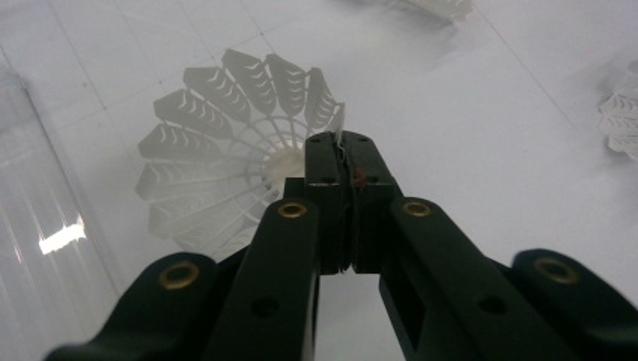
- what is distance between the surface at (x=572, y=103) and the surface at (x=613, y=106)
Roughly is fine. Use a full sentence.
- distance from the surface at (x=572, y=103) to the surface at (x=613, y=106) is roughly 2 centimeters
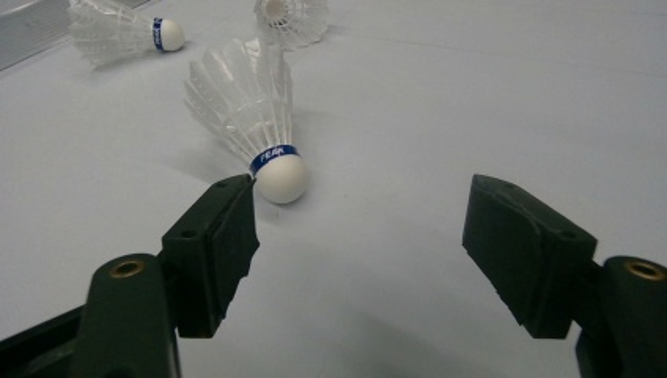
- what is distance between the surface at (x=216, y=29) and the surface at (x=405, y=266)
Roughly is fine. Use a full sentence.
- distance from the surface at (x=216, y=29) to the surface at (x=405, y=266) is roughly 30 centimeters
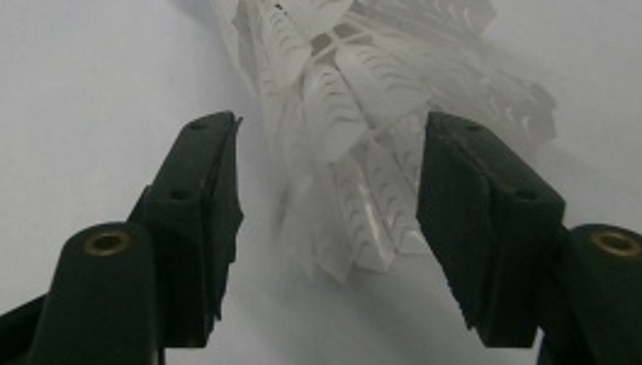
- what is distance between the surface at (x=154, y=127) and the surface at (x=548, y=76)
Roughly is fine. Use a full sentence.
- distance from the surface at (x=154, y=127) to the surface at (x=548, y=76) is roughly 12 centimeters
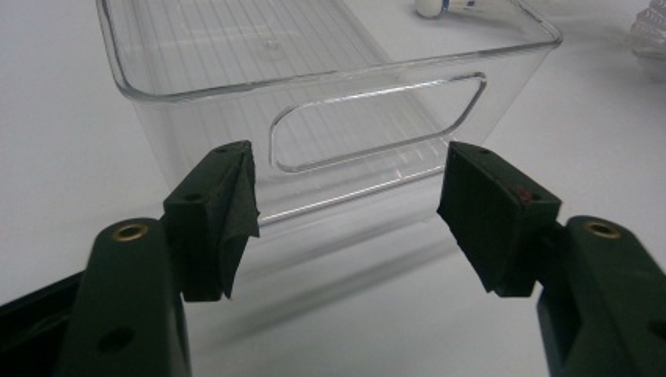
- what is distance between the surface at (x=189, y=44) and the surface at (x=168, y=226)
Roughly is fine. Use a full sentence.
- distance from the surface at (x=189, y=44) to the surface at (x=168, y=226) is roughly 19 centimeters
